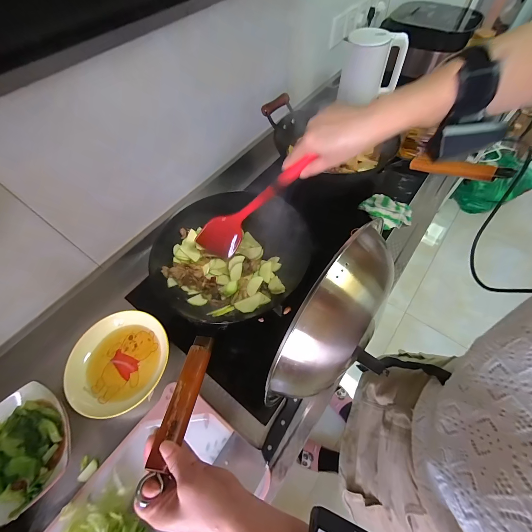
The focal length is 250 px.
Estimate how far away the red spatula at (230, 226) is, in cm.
45.4
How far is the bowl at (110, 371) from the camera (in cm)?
51.4
